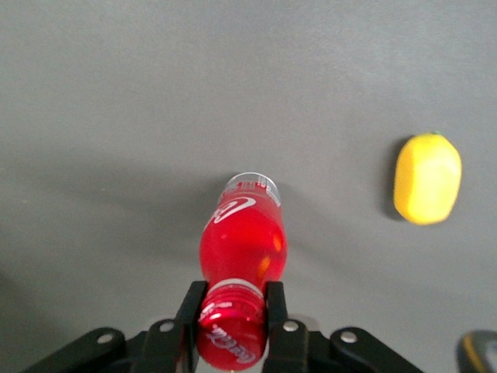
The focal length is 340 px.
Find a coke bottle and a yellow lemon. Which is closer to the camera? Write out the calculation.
Coke bottle: at (239, 247), depth ≈ 16.6 cm
Yellow lemon: at (427, 177), depth ≈ 28.4 cm
Depths: 16.6 < 28.4
Closer to the camera: coke bottle
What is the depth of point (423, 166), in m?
0.283
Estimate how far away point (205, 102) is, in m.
0.316
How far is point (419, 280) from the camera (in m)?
0.353
